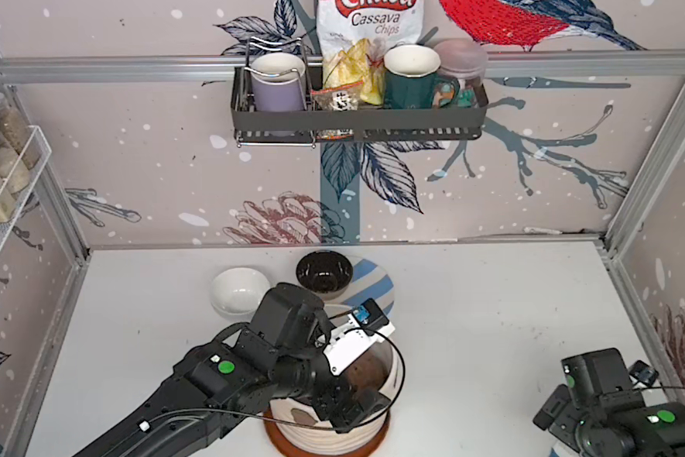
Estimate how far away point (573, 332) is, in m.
1.09
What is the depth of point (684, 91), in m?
1.00
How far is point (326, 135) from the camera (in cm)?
89.3
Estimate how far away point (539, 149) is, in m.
1.15
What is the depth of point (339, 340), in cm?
64.8
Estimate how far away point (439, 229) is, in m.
1.26
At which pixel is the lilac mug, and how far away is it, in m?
(279, 80), 0.814 m
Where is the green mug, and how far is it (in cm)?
(409, 78), 81.1 cm
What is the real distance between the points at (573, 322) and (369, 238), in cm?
45.6
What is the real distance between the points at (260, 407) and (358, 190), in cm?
73.6
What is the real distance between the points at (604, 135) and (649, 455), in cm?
77.4
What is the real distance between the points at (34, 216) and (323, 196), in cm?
58.5
